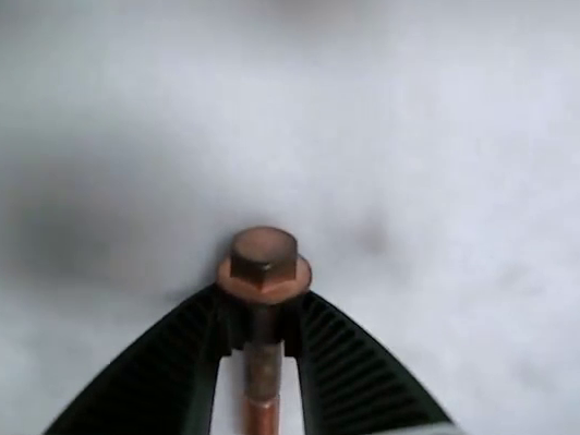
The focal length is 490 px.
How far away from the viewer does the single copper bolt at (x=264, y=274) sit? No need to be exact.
It's about 11 centimeters away.
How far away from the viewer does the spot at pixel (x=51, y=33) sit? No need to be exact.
It's about 10 centimeters away.
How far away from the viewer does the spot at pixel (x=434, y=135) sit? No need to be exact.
It's about 11 centimeters away.
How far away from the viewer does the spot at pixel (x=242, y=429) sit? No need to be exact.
It's about 14 centimeters away.
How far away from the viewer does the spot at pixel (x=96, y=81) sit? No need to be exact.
It's about 10 centimeters away.
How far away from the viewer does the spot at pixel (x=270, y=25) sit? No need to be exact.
It's about 10 centimeters away.
